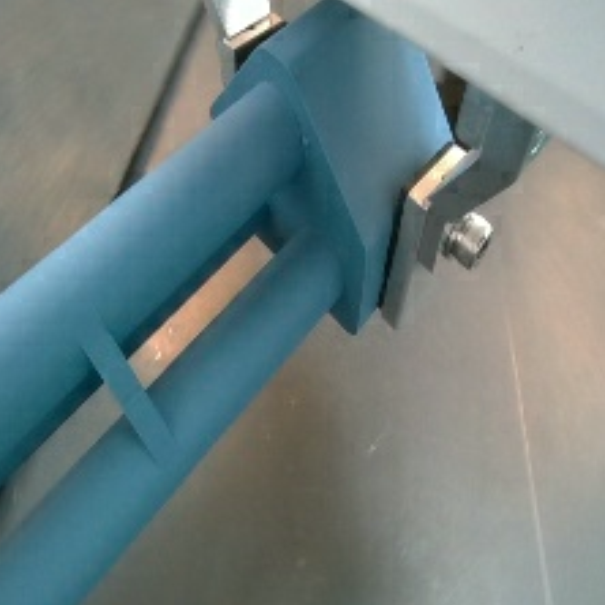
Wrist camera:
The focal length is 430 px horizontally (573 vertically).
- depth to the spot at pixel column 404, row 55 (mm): 121
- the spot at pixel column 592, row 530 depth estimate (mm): 194
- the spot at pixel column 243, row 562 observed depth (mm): 186
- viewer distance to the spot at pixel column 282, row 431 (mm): 215
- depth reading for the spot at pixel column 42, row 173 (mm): 246
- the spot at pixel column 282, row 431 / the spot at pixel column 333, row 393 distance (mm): 31
